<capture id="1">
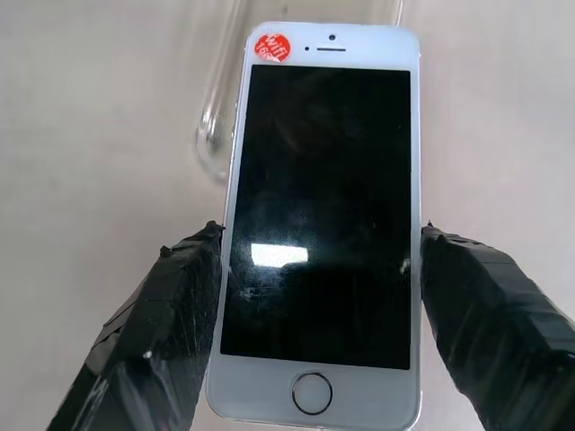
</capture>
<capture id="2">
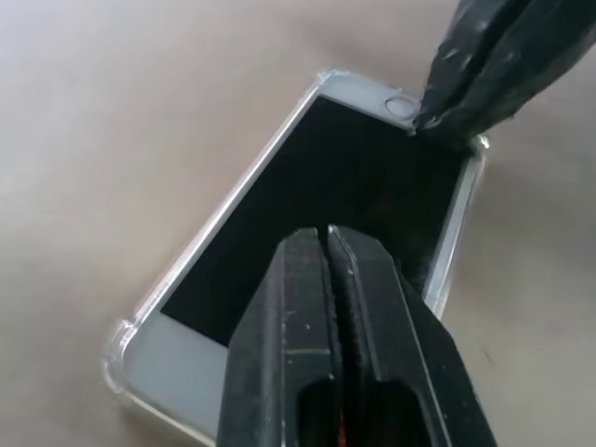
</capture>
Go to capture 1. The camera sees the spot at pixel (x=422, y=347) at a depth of 116 mm.
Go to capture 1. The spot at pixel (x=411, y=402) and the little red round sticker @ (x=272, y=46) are 104 mm apart.
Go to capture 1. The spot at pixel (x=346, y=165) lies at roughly 98 mm from the camera.
